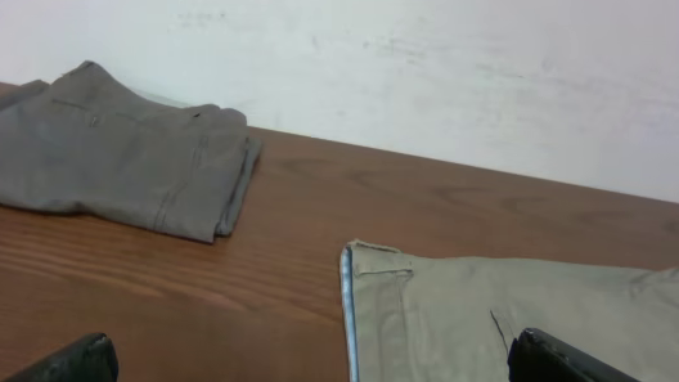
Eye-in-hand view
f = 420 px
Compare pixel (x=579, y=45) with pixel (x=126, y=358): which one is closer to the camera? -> pixel (x=126, y=358)
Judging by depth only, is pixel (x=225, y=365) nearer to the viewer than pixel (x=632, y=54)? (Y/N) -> Y
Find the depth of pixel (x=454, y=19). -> Estimated at 53.3 cm.
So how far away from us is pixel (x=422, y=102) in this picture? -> About 58.7 cm.
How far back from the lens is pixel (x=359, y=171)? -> 54.9 cm, roughly.
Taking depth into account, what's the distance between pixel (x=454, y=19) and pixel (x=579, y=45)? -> I get 16.3 cm.
